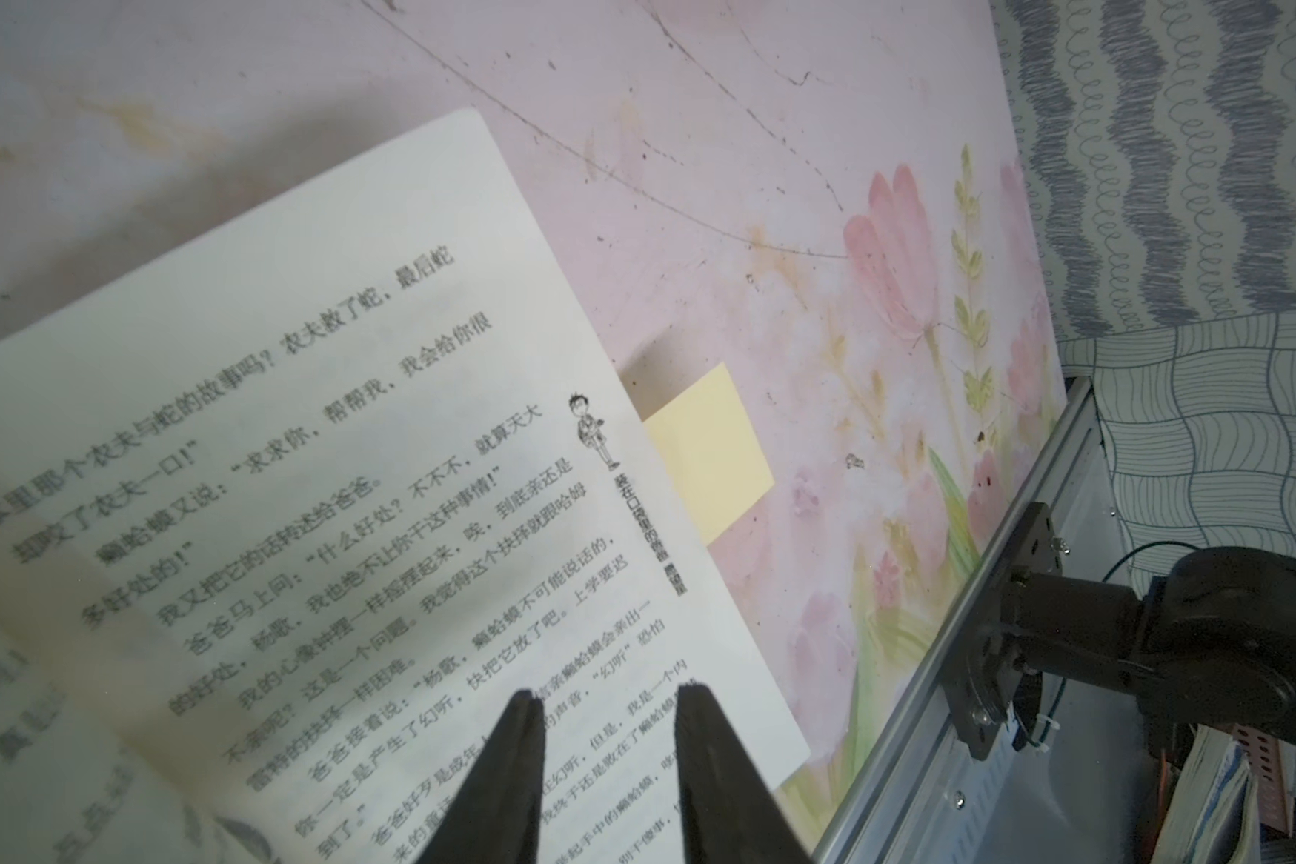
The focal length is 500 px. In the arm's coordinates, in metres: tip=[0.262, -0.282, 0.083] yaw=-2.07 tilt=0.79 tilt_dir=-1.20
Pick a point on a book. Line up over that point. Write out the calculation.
Book: pixel (296, 507)
Where the gripper would land: (513, 648)
Offset right in the image ≈ -0.053 m
Offset up in the image ≈ 0.036 m
Image right, in the arm's axes = (cos(yaw), sin(yaw)) = (cos(-2.07), sin(-2.07)) = (-0.479, -0.878)
Image up, in the arm's axes = (-sin(yaw), cos(yaw)) = (0.878, -0.479)
Move = offset right · image right + offset up · image up = -0.053 · (-0.479, -0.878) + 0.036 · (0.878, -0.479) = (0.057, 0.029) m
Target = tip + move = (0.262, -0.282) + (0.057, 0.029) = (0.319, -0.253) m
Distance to move = √(0.057² + 0.029²) = 0.064 m
Lined up before the move (within 0.02 m)? 0.064 ≥ 0.02, so no
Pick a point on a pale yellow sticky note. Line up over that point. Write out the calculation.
Pale yellow sticky note: pixel (702, 430)
Where the gripper would land: (513, 648)
Offset right in the image ≈ 0.065 m
Offset up in the image ≈ 0.059 m
Image right, in the arm's axes = (cos(yaw), sin(yaw)) = (cos(-2.07), sin(-2.07)) = (-0.479, -0.878)
Image up, in the arm's axes = (-sin(yaw), cos(yaw)) = (0.878, -0.479)
Move = offset right · image right + offset up · image up = 0.065 · (-0.479, -0.878) + 0.059 · (0.878, -0.479) = (0.021, -0.085) m
Target = tip + move = (0.262, -0.282) + (0.021, -0.085) = (0.283, -0.367) m
Distance to move = √(0.021² + (-0.085)²) = 0.088 m
Lined up before the move (within 0.02 m)? 0.088 ≥ 0.02, so no
